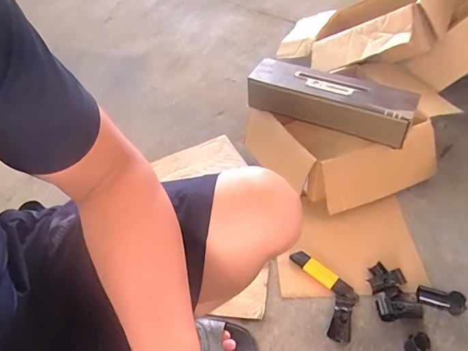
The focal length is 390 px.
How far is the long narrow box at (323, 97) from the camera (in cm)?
91.3
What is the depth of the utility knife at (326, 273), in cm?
78.1
